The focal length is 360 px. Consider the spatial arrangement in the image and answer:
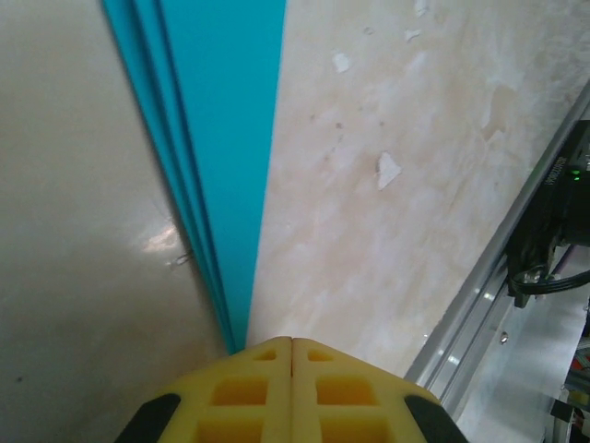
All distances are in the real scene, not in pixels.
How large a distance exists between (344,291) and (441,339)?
3.92 inches

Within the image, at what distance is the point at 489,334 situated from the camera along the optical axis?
254 millimetres

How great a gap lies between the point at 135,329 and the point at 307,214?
0.174 feet

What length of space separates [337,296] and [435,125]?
8.2cm

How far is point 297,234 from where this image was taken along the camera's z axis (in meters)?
0.102

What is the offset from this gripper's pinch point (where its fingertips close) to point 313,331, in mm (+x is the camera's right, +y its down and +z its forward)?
(7, 0, 22)

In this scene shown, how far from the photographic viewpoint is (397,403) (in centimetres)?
6.2

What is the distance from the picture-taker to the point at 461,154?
0.169m

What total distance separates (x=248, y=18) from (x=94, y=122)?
0.111 ft

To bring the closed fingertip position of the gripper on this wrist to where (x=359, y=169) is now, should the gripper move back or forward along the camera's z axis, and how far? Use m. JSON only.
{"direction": "forward", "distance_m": 0.023}

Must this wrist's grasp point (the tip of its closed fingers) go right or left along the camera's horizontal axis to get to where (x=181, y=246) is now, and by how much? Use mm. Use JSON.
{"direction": "left", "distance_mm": 24}

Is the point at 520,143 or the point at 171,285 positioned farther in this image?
the point at 520,143

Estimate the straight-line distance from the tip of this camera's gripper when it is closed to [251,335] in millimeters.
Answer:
12

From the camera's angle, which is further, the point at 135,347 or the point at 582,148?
the point at 582,148

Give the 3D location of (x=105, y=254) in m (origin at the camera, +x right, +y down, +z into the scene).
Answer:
(-0.034, 0.006, 0.067)

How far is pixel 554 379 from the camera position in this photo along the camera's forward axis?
1.859ft

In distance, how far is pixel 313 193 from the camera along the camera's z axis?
4.08 inches

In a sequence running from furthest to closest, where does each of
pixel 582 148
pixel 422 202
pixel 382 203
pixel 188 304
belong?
pixel 582 148 > pixel 422 202 > pixel 382 203 > pixel 188 304

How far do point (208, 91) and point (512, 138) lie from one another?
214mm

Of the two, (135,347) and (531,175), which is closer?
(135,347)

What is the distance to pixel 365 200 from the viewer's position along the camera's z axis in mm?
122

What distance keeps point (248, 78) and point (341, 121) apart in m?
0.043

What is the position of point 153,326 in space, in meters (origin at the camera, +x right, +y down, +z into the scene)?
(-0.029, 0.021, 0.077)

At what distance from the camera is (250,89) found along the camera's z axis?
0.232ft

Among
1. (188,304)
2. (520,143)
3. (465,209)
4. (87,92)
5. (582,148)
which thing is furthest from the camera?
(582,148)

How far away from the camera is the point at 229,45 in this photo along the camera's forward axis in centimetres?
6.6

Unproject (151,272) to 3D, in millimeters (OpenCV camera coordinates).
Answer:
(-28, 10, 74)
